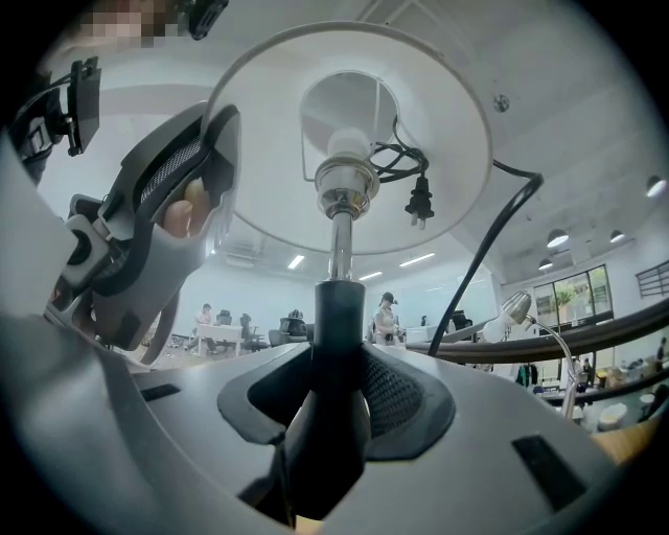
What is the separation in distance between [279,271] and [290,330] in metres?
4.586

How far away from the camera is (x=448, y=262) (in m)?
4.516

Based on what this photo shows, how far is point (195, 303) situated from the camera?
4.113 m

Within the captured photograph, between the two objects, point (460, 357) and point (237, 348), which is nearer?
point (460, 357)

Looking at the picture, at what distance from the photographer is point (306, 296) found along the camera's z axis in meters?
5.819

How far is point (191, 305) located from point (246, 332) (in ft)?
6.770

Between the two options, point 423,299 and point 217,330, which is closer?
point 217,330

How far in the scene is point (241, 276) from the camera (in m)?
5.137

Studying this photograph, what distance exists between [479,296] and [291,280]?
241.16 inches

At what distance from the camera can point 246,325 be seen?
453.9cm

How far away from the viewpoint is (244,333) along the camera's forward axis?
4.359 meters

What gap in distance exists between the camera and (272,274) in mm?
5603

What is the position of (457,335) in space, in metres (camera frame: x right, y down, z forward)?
(0.966, 0.543, 1.013)

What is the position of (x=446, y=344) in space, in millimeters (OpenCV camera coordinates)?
(512, 353, 596)

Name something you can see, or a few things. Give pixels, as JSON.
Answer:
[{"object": "black stem", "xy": [340, 304]}]

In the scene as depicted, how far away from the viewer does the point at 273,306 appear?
205.96 inches

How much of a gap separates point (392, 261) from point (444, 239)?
2.187 m
